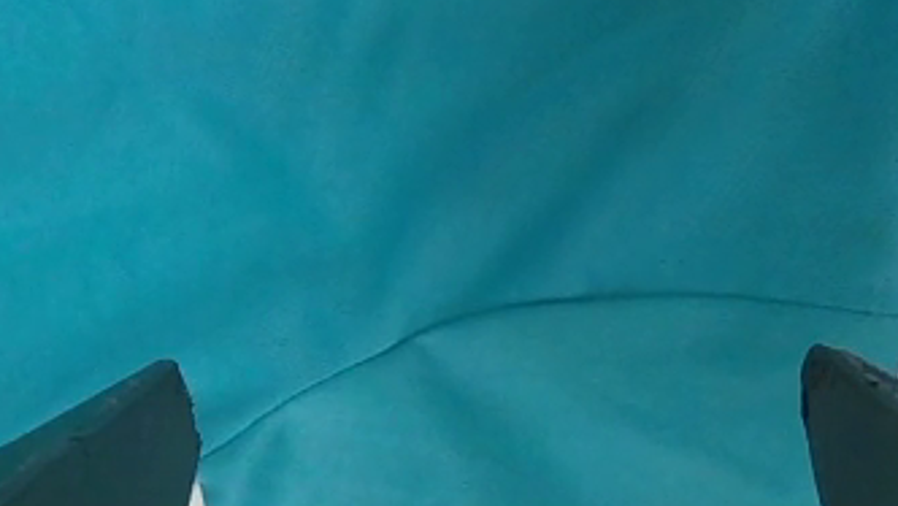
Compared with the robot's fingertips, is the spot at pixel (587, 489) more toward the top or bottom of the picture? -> The spot at pixel (587, 489) is nearer the bottom of the picture than the robot's fingertips.
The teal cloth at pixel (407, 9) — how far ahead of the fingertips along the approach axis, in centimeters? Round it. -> Looks like 10 centimeters.
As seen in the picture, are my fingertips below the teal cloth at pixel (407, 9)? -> Yes.
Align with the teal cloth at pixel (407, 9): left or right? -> I'm going with left.
